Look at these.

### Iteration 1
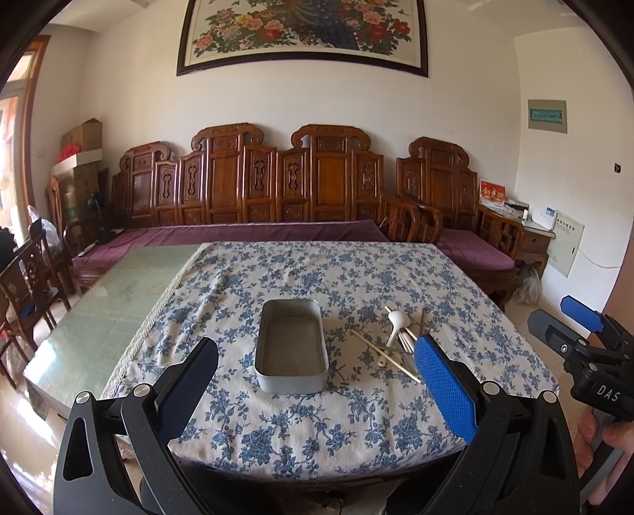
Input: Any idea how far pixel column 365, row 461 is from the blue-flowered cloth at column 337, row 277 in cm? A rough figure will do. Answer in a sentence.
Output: The distance is about 52 cm.
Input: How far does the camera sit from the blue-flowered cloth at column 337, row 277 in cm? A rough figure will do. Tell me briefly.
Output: 72 cm from the camera.
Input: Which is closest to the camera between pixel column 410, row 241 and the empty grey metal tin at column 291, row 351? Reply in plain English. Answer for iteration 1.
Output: Looks like the empty grey metal tin at column 291, row 351.

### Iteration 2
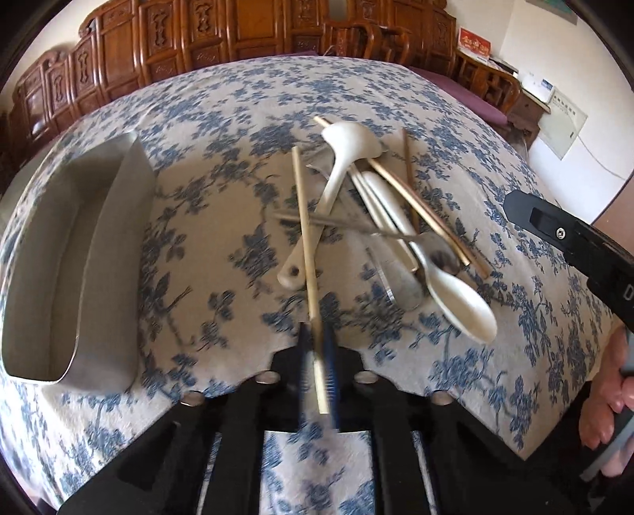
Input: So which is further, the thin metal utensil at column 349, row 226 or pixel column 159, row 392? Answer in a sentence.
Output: That would be the thin metal utensil at column 349, row 226.
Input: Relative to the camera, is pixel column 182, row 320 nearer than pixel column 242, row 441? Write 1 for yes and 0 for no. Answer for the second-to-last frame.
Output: 0
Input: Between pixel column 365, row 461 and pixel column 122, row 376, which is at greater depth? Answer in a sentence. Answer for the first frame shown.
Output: Pixel column 122, row 376 sits farther back.
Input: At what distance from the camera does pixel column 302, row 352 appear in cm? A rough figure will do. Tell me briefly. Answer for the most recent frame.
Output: Roughly 10 cm from the viewpoint.
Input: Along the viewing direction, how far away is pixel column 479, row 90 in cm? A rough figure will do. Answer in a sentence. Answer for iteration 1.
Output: I'd say 123 cm.
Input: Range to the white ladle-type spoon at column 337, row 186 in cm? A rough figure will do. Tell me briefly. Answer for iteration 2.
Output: Close to 18 cm.
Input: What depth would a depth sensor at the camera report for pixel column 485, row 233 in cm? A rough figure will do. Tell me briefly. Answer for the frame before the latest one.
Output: Close to 146 cm.
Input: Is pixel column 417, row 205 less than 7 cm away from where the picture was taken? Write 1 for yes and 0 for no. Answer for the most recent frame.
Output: 0
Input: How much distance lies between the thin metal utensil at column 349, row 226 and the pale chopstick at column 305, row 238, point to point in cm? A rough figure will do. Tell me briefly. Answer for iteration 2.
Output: Approximately 3 cm.
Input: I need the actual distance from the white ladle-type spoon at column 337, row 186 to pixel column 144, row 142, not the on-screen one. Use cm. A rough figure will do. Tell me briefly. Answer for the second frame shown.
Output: Best guess: 26 cm.
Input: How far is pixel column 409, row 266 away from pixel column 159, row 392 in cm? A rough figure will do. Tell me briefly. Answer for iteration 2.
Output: About 17 cm.
